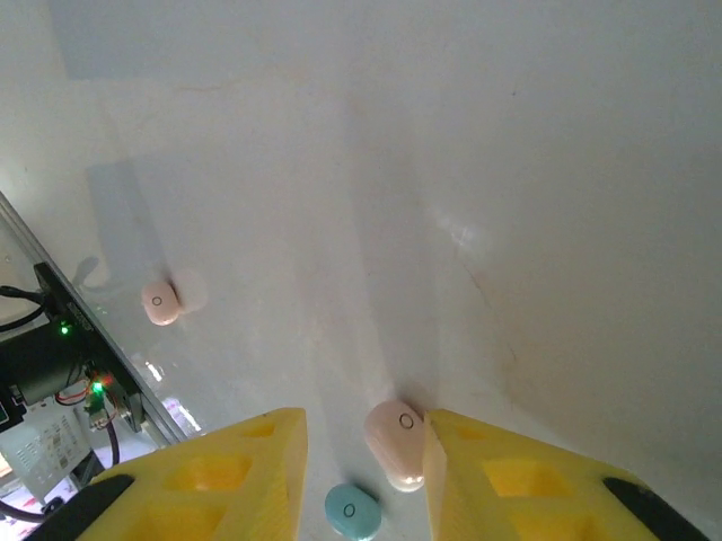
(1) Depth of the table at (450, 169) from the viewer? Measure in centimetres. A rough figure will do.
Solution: ~8 centimetres
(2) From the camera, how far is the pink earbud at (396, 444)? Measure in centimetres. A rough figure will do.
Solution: ~11 centimetres
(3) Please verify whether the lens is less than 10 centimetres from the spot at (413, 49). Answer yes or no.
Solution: Yes
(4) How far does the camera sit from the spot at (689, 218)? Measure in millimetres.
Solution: ~61 millimetres
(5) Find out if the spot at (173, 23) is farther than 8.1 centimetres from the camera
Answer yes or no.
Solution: Yes
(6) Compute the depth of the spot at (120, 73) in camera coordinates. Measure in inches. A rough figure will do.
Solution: ~6 inches
